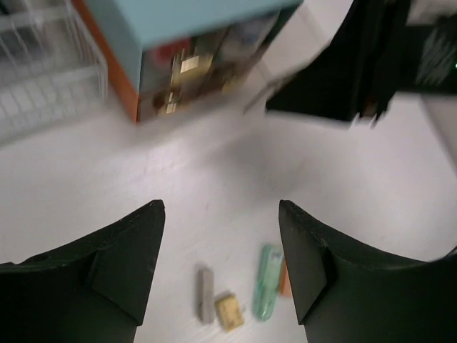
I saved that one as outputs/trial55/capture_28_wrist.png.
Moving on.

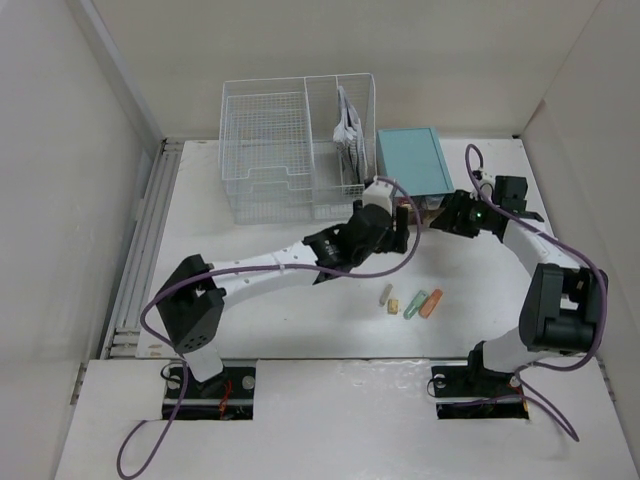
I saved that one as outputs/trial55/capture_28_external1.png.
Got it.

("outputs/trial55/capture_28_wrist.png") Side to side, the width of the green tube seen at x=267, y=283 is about 3 centimetres.
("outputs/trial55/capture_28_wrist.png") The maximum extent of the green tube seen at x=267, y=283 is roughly 9 centimetres.
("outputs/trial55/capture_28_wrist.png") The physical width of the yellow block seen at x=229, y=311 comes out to 3 centimetres.
